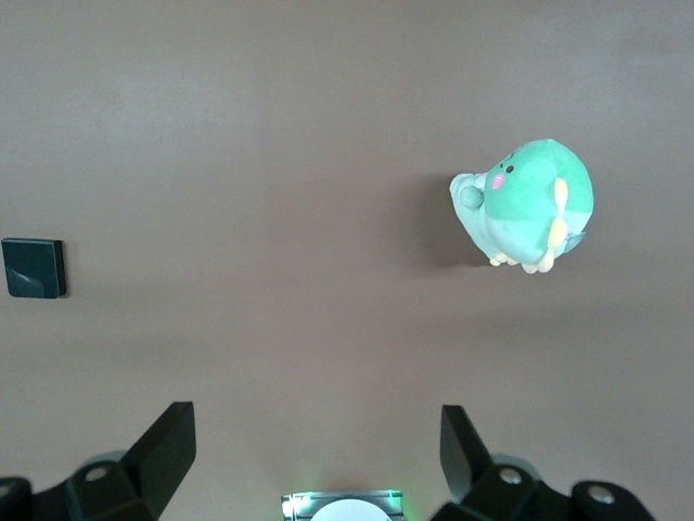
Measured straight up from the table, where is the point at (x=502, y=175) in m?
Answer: 0.145 m
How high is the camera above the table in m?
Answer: 0.581 m
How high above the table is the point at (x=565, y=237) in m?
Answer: 0.186 m
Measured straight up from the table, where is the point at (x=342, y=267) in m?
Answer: 0.000 m
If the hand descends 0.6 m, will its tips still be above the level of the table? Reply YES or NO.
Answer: NO
